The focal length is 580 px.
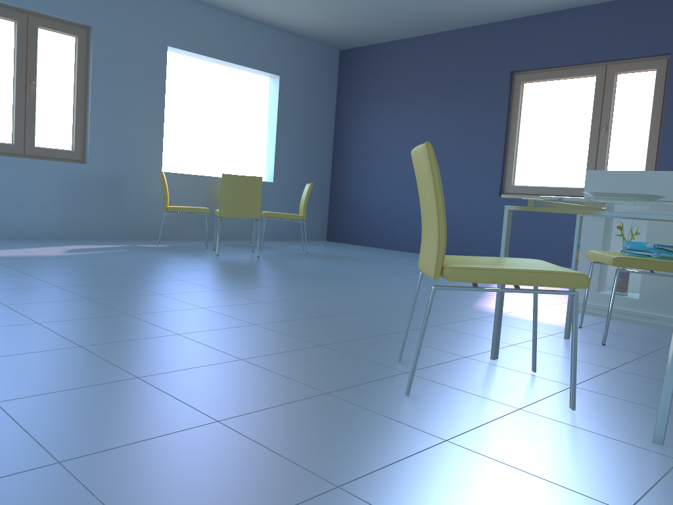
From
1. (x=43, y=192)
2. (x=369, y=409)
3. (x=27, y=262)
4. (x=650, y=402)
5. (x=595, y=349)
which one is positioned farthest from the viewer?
(x=43, y=192)

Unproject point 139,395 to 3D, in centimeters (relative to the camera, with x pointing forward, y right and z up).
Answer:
(148, -50, -36)

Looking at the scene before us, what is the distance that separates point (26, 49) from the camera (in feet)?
16.6

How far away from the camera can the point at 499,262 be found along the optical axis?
175cm

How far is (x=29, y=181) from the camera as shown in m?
5.12

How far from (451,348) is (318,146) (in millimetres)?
5635

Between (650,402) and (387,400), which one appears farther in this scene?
(650,402)

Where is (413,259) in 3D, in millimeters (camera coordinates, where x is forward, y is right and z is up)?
(5974, 792, -71)

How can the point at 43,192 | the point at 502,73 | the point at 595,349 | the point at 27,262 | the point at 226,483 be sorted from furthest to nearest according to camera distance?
the point at 502,73
the point at 43,192
the point at 27,262
the point at 595,349
the point at 226,483

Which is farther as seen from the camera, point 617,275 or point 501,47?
point 501,47

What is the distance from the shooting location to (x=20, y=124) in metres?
5.07

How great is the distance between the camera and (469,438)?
4.43 feet

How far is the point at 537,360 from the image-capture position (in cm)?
212

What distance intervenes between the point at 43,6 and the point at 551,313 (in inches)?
190

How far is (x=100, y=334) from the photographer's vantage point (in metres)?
2.05

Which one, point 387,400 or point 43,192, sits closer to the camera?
point 387,400

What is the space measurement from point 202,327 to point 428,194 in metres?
1.11

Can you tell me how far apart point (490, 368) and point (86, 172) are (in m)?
4.66

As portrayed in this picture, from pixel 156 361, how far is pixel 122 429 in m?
0.53

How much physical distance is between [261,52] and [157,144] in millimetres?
1731

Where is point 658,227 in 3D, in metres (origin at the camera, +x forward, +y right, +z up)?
(3.00, 1.66, 0.13)

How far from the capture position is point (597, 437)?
1.41 metres

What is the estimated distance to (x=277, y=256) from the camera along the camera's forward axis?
525 centimetres
